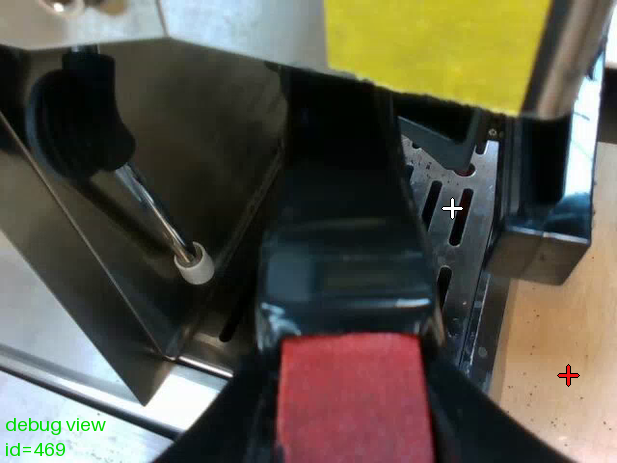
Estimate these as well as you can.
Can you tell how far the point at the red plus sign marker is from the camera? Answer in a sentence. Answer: In this image, the depth of the point at the red plus sign marker is roughly 28.6cm.
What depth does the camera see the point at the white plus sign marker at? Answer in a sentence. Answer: The distance between the camera and the point at the white plus sign marker comes out to 28.0cm.
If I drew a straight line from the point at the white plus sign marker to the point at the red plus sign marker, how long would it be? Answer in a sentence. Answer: A straight line from the point at the white plus sign marker to the point at the red plus sign marker would be 10.0cm long.
